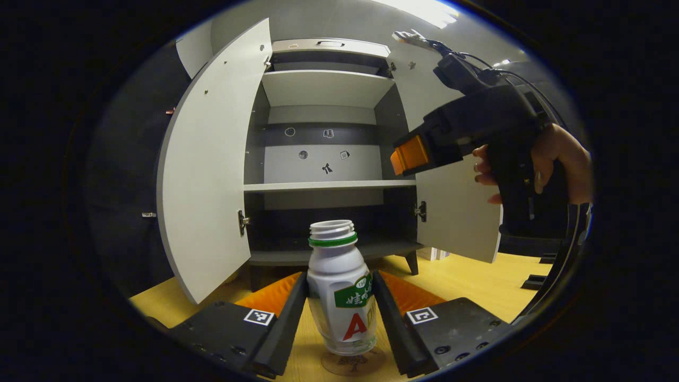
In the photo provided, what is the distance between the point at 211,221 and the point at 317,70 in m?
0.601

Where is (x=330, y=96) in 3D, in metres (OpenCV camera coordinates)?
(-0.036, -0.478, 0.624)

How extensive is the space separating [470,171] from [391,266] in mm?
459

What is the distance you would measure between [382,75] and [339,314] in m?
0.846

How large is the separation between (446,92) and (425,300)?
0.444 meters

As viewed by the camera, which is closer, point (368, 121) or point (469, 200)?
point (469, 200)

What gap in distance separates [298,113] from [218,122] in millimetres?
524

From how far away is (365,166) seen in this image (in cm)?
71.6

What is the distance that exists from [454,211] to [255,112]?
65.7 cm

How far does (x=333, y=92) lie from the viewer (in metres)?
0.591

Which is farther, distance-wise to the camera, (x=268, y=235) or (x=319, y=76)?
(x=268, y=235)

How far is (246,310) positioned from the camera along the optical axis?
0.210ft

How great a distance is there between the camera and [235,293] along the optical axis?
1.149 feet

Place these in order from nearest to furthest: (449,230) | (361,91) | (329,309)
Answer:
(329,309), (449,230), (361,91)

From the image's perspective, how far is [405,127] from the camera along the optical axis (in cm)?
49.3

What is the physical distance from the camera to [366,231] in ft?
2.183

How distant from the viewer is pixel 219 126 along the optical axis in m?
0.231

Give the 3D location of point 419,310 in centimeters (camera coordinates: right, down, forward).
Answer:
(4.4, 7.2, 6.4)

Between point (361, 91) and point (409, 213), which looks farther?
point (361, 91)

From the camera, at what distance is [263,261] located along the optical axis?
37.6 centimetres

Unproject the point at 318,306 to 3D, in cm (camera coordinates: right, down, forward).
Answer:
(-1.6, 10.2, 10.8)

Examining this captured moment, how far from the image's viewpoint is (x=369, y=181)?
1.403 feet

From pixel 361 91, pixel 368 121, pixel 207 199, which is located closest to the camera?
pixel 207 199
